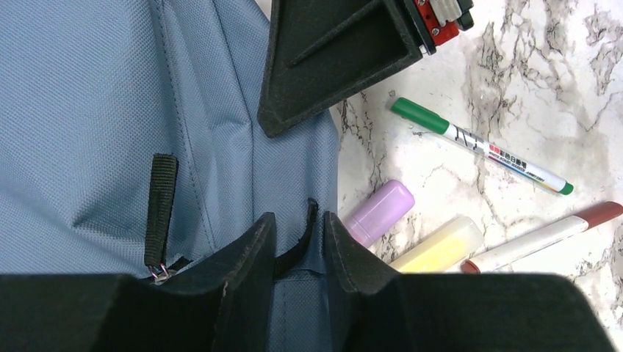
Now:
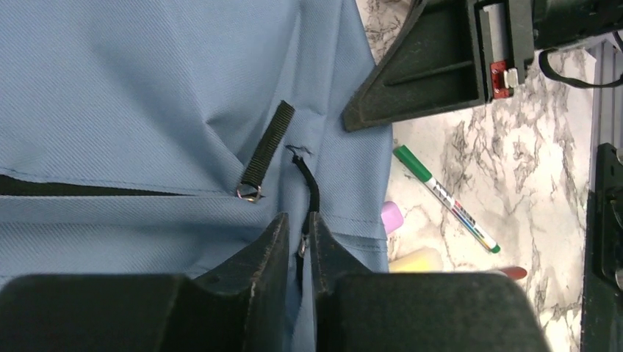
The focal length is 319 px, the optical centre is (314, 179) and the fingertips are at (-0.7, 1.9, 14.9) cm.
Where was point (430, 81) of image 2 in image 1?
[344, 41]
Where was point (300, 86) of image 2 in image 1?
[208, 99]
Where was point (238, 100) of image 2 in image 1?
[107, 177]
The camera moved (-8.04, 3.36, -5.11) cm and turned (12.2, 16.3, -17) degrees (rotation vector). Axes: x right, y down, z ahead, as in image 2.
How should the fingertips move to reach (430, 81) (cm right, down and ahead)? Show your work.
Match in image 1: (344, 41)
Lens distortion: small
Corrected for the turn = (344, 41) rotated by (-12.2, -16.3, 17) degrees = (282, 116)
Disparity in x = 282 - 430 = -148 px
Pixels from centre = 282 - 314 = -32 px
Depth = (focal length × move right - pixels from centre × move ahead) / disparity = (319 × (-8.04) - (-32) × (-5.11)) / (-148) = (-2564.76 - 163.52) / (-148) = -2728.28 / (-148) = 18.4 cm
Right of the camera = (x - centre x) × depth / focal length = (430 - 314) × 18.4 / 319 = 6.7 cm
Down from the camera = (y - centre y) × depth / focal length = (81 - 179) × 18.4 / 319 = -5.7 cm
Offset = (right, down, depth) - fingertips = (6.7, -5.7, 18.4) - (-0.7, 1.9, 14.9) = (7.4, -7.6, 3.5) cm
Between the fingers? no
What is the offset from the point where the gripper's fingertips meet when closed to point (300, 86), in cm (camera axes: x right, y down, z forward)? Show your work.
Match in image 1: (208, 99)
Lens distortion: small
Corrected for the turn = (208, 99) rotated by (-12.2, -16.3, 17) degrees = (125, 118)
Disparity in x = 125 - 300 = -175 px
Pixels from centre = 125 - 314 = -189 px
Depth = (focal length × move right - pixels from centre × move ahead) / disparity = (319 × (-8.04) - (-189) × (-5.11)) / (-175) = (-2564.76 - 965.79) / (-175) = -3530.55 / (-175) = 20.2 cm
Right of the camera = (x - centre x) × depth / focal length = (300 - 314) × 20.2 / 319 = -0.9 cm
Down from the camera = (y - centre y) × depth / focal length = (86 - 179) × 20.2 / 319 = -5.9 cm
Offset = (right, down, depth) - fingertips = (-0.9, -5.9, 20.2) - (-0.7, 1.9, 14.9) = (-0.2, -7.8, 5.3) cm
Between the fingers? no
